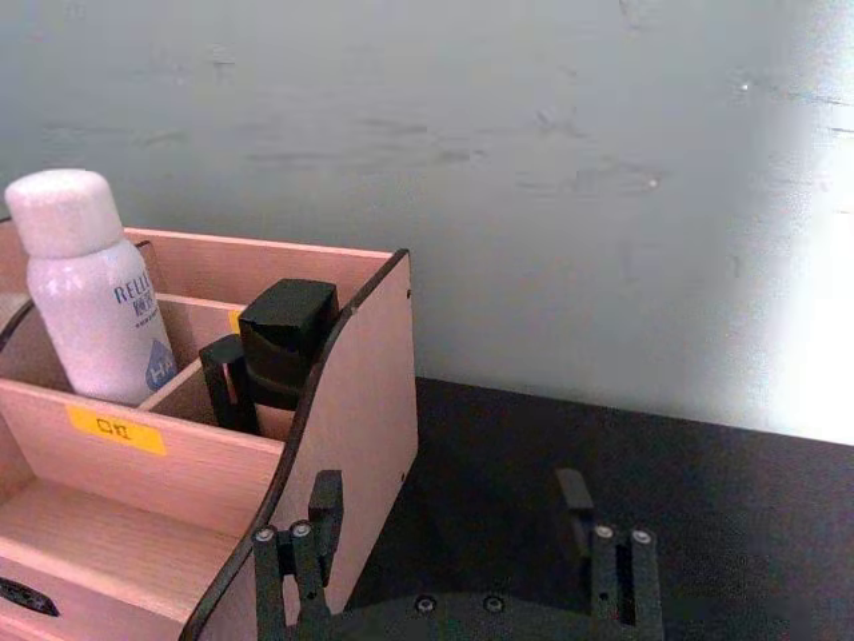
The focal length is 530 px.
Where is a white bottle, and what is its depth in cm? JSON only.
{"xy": [94, 295], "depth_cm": 21.0}
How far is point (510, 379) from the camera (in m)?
0.40
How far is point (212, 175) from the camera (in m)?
0.39
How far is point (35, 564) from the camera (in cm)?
17.1
